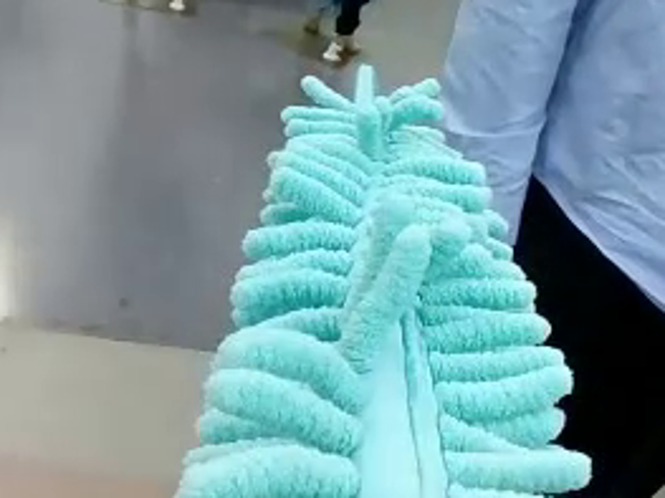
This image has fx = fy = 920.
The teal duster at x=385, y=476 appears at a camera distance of 0.11 metres.
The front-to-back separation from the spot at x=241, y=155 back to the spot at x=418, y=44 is 1.02 metres.
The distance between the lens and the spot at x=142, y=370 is 1.82 metres.
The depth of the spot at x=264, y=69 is 3.16 metres.
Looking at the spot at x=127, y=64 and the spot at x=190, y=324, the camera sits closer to the spot at x=190, y=324.
